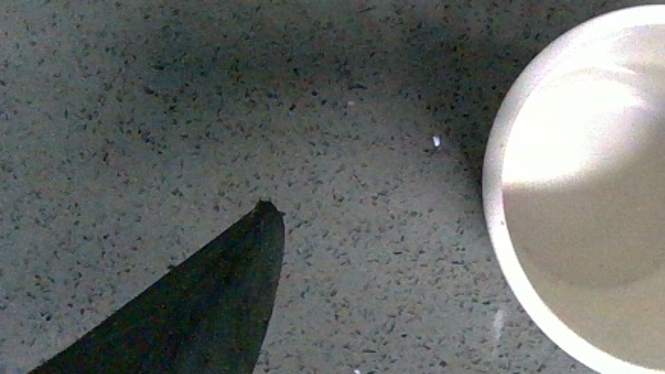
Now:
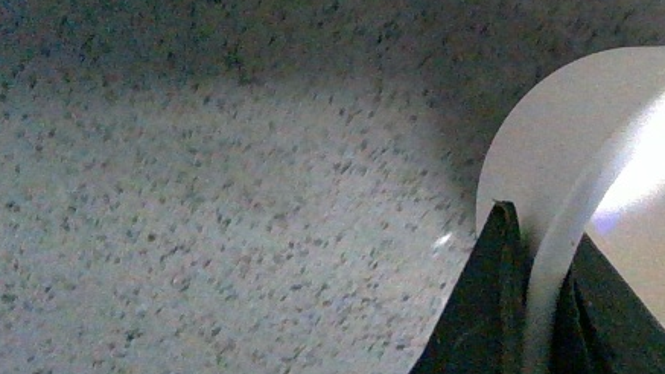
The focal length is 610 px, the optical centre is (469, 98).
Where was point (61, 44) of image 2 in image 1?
[217, 65]
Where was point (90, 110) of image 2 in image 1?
[237, 113]
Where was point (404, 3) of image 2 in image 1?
[472, 18]
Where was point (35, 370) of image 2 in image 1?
hidden
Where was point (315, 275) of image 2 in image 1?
[413, 239]
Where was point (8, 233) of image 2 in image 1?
[175, 212]
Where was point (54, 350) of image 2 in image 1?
hidden
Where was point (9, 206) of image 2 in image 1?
[177, 190]
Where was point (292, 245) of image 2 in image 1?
[394, 214]
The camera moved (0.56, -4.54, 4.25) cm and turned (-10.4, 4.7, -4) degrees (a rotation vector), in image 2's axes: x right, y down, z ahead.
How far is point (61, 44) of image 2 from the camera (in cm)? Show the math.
Match in image 1: (217, 65)
Lens distortion: small
Without the rotation = (217, 65) rotated by (10.4, -4.7, 4) degrees = (155, -73)
Shift in y = -73 - 44 = -117 px
Pixels from centre = -73 - 98 = -171 px
Depth = (focal length * move down - pixels from centre * move ahead) / shift = (610 * (-4.54) - (-171) * 4.25) / (-117) = (-2769.4 - (-726.75)) / (-117) = -2042.65 / (-117) = 17.5 cm
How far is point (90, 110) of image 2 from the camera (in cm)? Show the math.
Match in image 1: (237, 113)
Lens distortion: small
Without the rotation = (237, 113) rotated by (10.4, -4.7, 4) degrees = (177, -19)
Shift in y = -19 - 110 = -129 px
Pixels from centre = -19 - 98 = -117 px
Depth = (focal length * move down - pixels from centre * move ahead) / shift = (610 * (-4.54) - (-117) * 4.25) / (-129) = (-2769.4 - (-497.25)) / (-129) = -2272.15 / (-129) = 17.6 cm
